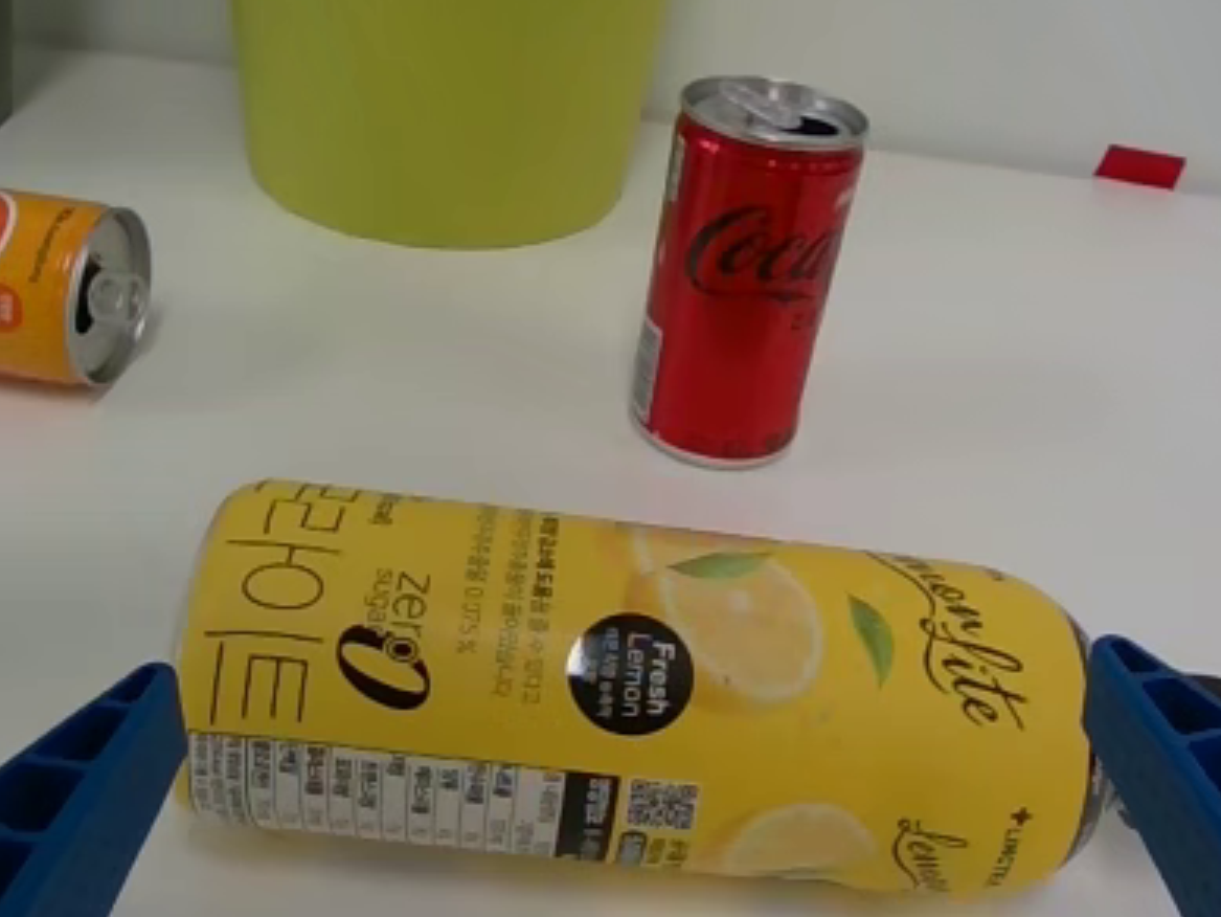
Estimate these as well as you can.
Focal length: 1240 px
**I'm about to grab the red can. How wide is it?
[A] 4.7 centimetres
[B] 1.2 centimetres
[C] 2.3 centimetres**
[A] 4.7 centimetres

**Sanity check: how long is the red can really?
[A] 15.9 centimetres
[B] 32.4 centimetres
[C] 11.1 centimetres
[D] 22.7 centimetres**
[C] 11.1 centimetres

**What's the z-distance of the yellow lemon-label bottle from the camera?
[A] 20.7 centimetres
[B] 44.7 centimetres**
[A] 20.7 centimetres

